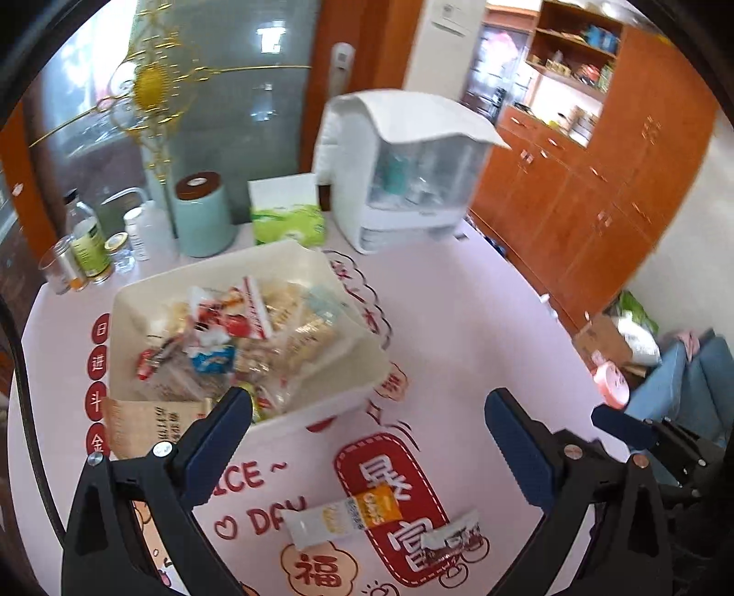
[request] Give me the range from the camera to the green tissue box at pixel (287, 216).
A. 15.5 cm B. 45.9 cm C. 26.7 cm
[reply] B. 45.9 cm
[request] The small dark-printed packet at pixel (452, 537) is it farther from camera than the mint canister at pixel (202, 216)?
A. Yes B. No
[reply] B. No
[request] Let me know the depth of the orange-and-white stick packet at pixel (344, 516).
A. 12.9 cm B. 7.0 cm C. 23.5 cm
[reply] C. 23.5 cm
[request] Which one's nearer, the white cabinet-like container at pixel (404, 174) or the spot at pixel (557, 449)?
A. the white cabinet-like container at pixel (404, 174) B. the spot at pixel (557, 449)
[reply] B. the spot at pixel (557, 449)
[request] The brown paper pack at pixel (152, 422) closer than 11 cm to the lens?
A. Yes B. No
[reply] B. No
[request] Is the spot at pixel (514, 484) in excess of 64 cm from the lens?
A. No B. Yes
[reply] A. No
